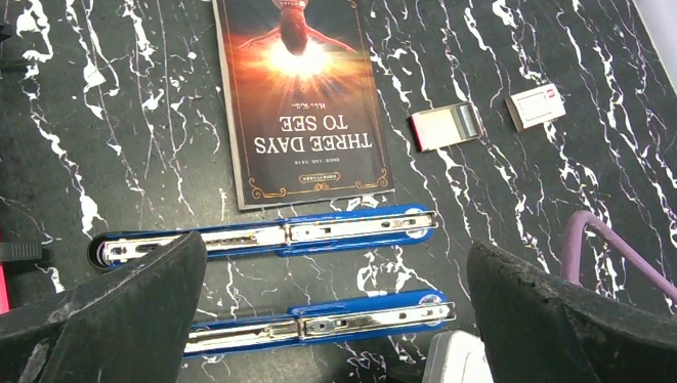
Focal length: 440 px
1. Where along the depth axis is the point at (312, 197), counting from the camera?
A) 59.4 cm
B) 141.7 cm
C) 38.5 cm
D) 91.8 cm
C) 38.5 cm
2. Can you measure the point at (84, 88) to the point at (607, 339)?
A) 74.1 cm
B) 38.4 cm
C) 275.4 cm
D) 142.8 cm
B) 38.4 cm
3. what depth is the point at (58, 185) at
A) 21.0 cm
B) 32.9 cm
B) 32.9 cm
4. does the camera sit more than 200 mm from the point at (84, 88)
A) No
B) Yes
B) Yes
